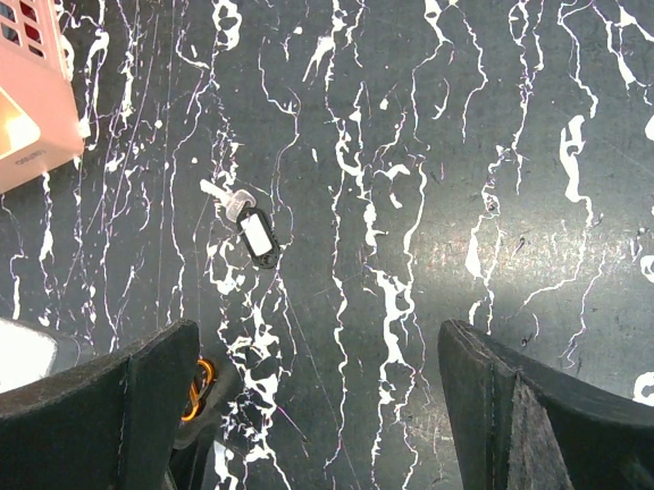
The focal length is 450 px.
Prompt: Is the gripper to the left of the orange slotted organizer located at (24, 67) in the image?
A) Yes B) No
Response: B

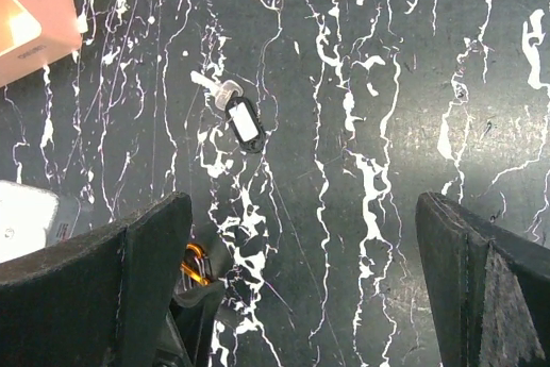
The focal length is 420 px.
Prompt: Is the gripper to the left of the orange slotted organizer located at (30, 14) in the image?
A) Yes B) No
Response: B

